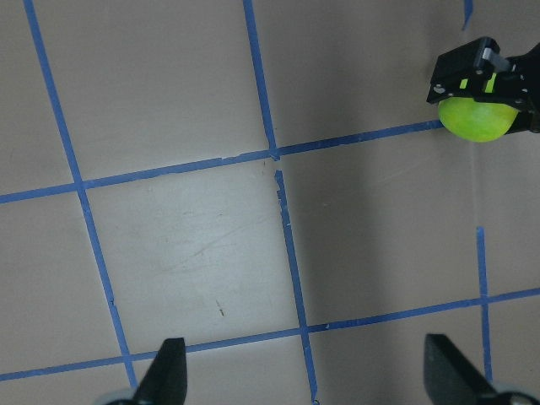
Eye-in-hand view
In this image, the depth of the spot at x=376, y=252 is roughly 49.8 cm.
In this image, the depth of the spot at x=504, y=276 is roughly 50.8 cm.
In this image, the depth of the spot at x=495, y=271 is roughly 50.6 cm.
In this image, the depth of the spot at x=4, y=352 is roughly 52.1 cm.
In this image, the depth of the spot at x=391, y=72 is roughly 45.0 cm.
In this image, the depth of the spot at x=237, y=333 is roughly 52.0 cm.
